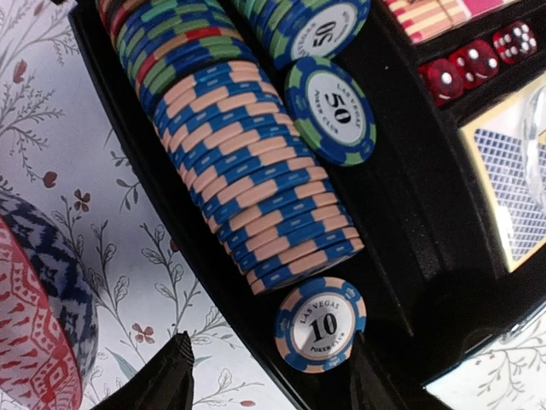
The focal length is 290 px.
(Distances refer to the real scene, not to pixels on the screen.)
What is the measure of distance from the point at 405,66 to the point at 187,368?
0.415ft

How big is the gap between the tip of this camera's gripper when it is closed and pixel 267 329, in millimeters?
7

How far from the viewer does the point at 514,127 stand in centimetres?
8.1

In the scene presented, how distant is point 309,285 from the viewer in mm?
104

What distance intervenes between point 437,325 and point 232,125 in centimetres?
10.8

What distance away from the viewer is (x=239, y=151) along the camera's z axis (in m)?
0.072

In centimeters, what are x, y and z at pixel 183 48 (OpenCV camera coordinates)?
(-2.3, -4.1, 6.9)

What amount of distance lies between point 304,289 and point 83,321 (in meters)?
0.085

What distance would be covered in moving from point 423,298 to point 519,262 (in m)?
0.046

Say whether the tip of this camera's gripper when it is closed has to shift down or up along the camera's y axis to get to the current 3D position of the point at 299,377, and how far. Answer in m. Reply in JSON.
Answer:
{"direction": "down", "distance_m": 0.018}

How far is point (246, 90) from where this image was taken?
0.073 m

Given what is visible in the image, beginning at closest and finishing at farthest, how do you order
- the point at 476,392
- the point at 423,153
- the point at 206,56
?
the point at 206,56 < the point at 423,153 < the point at 476,392

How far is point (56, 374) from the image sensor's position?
0.070 metres

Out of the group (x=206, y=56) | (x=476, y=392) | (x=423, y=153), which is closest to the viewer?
(x=206, y=56)

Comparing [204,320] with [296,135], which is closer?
[296,135]

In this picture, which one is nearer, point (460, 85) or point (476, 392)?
point (460, 85)

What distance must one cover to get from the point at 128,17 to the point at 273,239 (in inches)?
3.12

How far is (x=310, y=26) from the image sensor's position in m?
0.074

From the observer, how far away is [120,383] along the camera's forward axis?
14.2 centimetres

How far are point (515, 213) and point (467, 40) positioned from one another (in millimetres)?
71

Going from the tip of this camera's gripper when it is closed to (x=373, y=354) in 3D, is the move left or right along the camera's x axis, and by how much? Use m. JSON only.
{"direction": "right", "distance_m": 0.030}

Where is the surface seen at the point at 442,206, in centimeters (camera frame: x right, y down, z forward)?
(6.7, 0.2, 10.0)

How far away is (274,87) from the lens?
0.285ft

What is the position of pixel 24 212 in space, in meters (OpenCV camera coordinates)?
(-0.094, 0.004, 0.083)

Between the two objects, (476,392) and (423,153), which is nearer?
(423,153)

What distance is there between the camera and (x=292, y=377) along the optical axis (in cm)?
9.8

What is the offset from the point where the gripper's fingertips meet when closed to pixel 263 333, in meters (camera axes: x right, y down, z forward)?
(-0.003, -0.005, 0.002)
